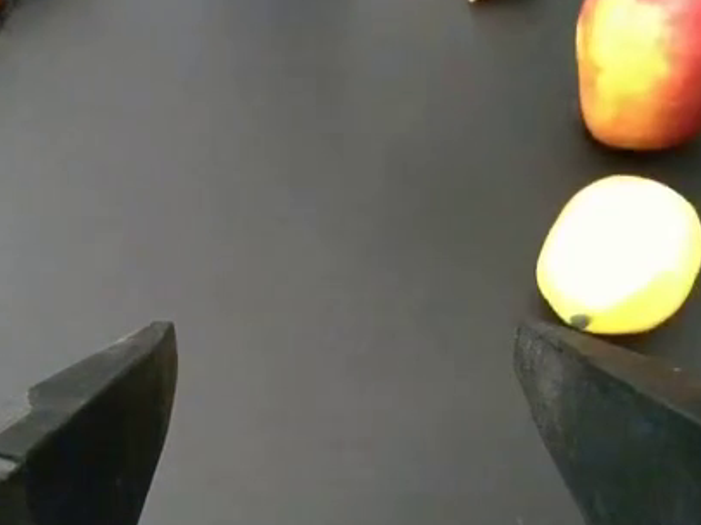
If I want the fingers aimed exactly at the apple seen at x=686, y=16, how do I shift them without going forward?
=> right: 143 mm, up: 69 mm
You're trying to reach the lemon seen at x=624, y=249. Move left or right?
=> right
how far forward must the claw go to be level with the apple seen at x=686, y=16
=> around 139 mm
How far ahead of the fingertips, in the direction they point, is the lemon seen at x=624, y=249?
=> around 94 mm
